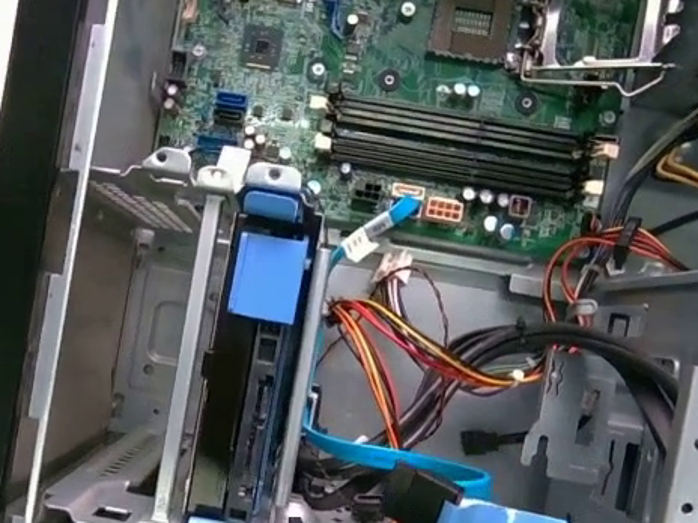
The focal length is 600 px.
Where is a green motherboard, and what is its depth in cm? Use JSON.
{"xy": [400, 54], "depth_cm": 32.0}
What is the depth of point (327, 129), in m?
0.30
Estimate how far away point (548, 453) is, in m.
0.28
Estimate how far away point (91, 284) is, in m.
0.27
